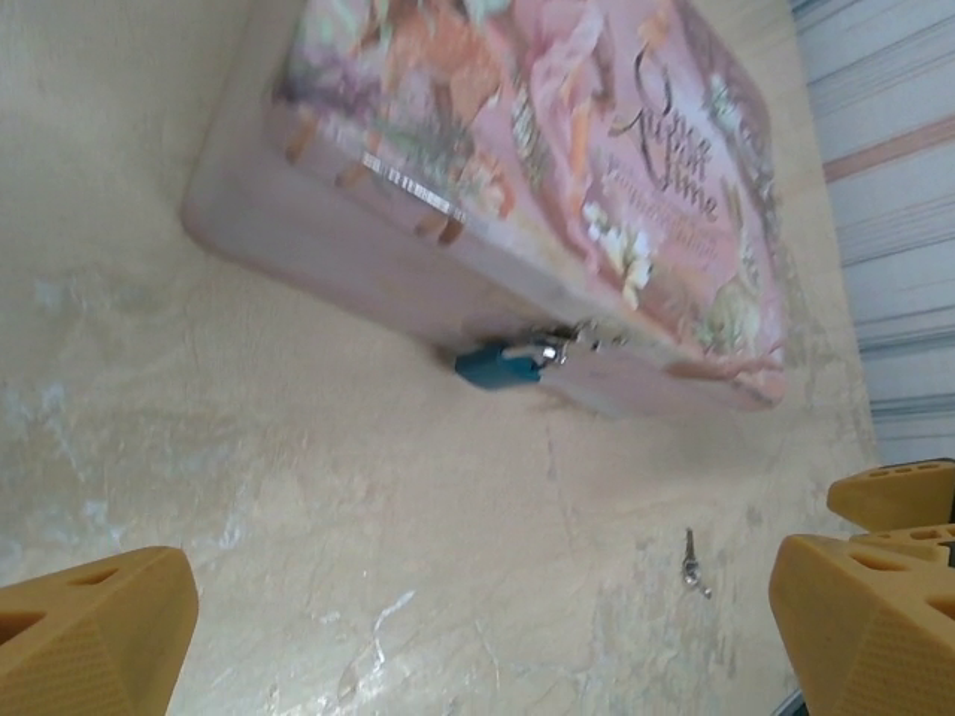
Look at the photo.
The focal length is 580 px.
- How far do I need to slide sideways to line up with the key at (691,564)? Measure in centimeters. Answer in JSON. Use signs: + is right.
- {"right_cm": 12.8}
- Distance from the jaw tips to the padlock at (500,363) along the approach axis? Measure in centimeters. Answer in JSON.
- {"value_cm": 12.3}
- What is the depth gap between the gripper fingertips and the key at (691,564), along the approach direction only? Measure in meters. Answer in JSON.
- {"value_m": 0.185}
